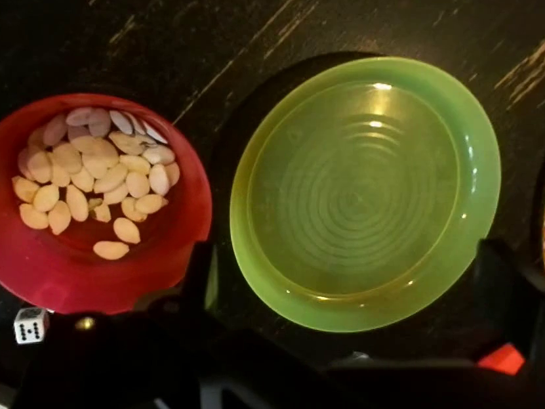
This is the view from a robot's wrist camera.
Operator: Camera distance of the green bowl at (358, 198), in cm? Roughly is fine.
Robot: Its depth is about 33 cm.
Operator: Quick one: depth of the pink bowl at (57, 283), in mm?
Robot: That's 279 mm.
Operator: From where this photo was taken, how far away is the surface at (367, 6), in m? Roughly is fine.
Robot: Depth: 0.29 m.
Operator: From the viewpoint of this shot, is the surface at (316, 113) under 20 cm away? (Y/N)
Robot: N
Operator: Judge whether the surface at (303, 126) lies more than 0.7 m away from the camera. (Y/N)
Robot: N
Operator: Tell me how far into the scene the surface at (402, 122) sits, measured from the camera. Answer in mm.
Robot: I'd estimate 315 mm.
